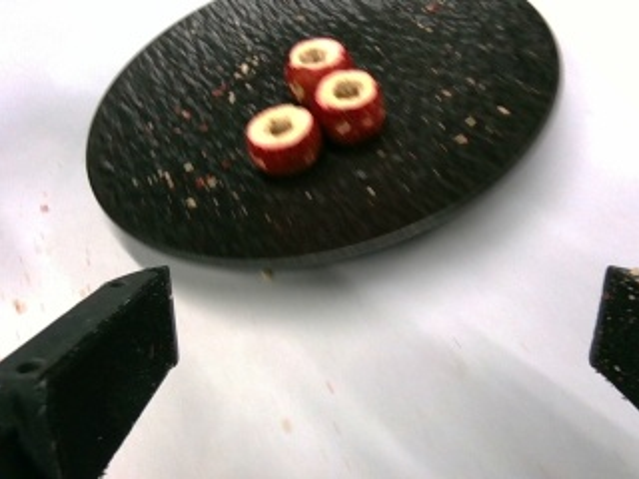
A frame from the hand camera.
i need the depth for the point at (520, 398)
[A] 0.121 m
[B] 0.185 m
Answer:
[A] 0.121 m
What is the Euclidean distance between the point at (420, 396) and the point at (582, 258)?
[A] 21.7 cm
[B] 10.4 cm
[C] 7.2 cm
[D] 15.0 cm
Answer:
[C] 7.2 cm
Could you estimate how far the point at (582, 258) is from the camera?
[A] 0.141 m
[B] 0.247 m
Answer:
[A] 0.141 m
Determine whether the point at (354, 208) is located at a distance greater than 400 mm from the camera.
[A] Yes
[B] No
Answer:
[B] No
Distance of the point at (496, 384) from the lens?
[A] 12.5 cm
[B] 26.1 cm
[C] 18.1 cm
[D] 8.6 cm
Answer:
[A] 12.5 cm
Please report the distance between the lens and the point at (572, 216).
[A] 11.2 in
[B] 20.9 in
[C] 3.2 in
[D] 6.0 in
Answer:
[D] 6.0 in
